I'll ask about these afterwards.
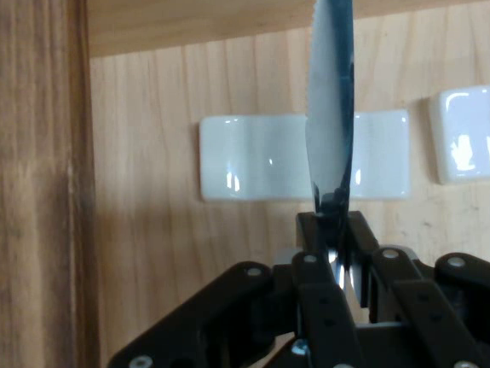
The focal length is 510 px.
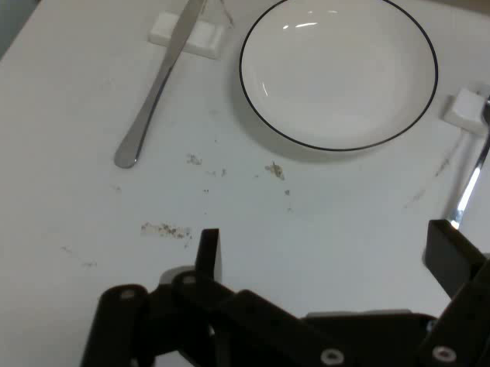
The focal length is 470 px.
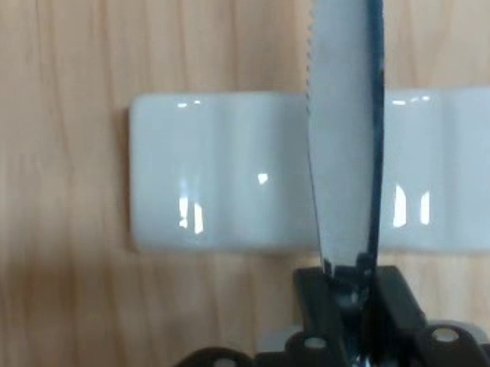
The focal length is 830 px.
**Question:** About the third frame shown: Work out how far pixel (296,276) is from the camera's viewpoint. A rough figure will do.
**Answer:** 19 cm

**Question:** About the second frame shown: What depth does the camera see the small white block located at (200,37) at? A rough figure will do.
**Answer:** 48 cm

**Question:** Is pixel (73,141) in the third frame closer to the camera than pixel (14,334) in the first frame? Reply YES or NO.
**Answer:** NO

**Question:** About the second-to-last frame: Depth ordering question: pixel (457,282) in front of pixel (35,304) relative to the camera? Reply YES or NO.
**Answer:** YES

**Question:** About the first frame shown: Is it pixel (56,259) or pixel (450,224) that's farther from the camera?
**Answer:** pixel (450,224)

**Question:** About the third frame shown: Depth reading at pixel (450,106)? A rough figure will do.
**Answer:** 22 cm

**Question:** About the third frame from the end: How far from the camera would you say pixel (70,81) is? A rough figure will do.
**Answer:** 18 cm

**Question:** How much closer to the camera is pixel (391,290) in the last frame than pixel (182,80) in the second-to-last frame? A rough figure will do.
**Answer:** 30 cm

